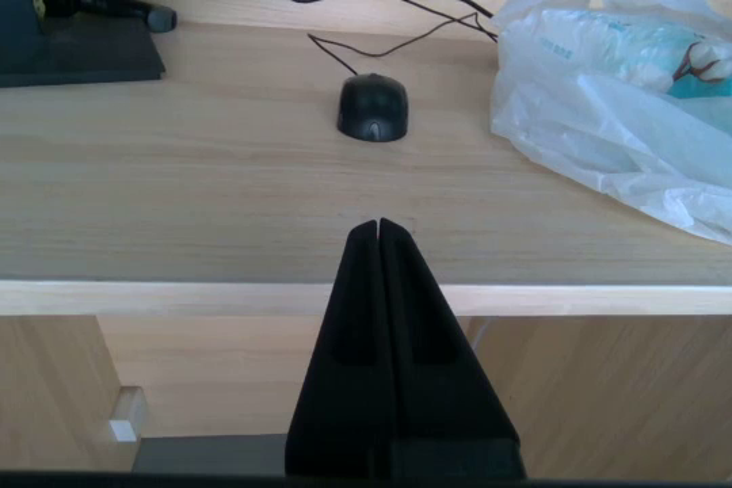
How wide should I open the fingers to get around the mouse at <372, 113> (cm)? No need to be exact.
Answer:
5
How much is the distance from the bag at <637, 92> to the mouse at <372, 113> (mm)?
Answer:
164
